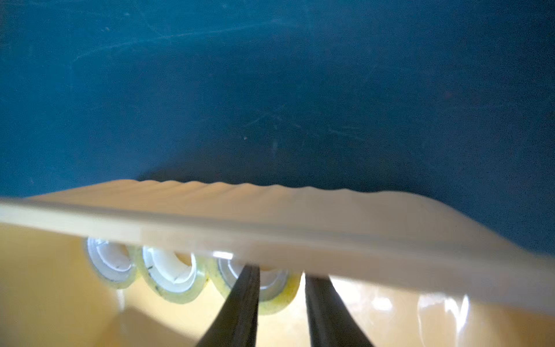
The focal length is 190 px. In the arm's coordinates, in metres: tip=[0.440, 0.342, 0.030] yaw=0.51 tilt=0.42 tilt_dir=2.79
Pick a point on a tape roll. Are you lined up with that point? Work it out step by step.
Tape roll: at (280, 282)
Spot straight below the gripper: (277, 279)
Offset right in the image ~ 0.004 m
Offset up in the image ~ 0.006 m
Image right, in the arm's axes = (cos(yaw), sin(yaw)) = (cos(0.51), sin(0.51)) = (0.873, 0.488)
Image up, in the arm's axes = (-sin(yaw), cos(yaw)) = (-0.488, 0.873)
Move = offset right * image right + offset up * image up = 0.004 * (0.873, 0.488) + 0.006 * (-0.488, 0.873) = (0.001, 0.007) m
Goal = tip + move = (0.440, 0.342) + (0.001, 0.007) = (0.441, 0.349) m
Distance to move = sqrt(0.001**2 + 0.007**2) = 0.007 m
Lined up (within 0.02 m)? 0.007 < 0.02, so yes
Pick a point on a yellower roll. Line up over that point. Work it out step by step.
Yellower roll: at (174, 273)
Spot straight below the gripper: (277, 279)
Offset right in the image ~ -0.055 m
Offset up in the image ~ -0.004 m
Image right, in the arm's axes = (cos(yaw), sin(yaw)) = (cos(0.51), sin(0.51)) = (0.873, 0.488)
Image up, in the arm's axes = (-sin(yaw), cos(yaw)) = (-0.488, 0.873)
Move = offset right * image right + offset up * image up = -0.055 * (0.873, 0.488) + (-0.004) * (-0.488, 0.873) = (-0.046, -0.030) m
Goal = tip + move = (0.440, 0.342) + (-0.046, -0.030) = (0.394, 0.312) m
Distance to move = sqrt((-0.046)**2 + (-0.030)**2) = 0.055 m
Already lined up (within 0.02 m)? 0.055 >= 0.02, so no
